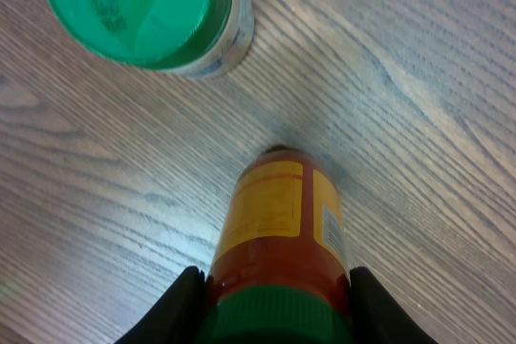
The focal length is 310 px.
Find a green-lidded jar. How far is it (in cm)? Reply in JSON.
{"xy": [184, 37], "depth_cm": 11.6}
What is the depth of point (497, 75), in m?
0.188
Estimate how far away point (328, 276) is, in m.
0.084
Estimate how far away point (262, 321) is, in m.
0.067
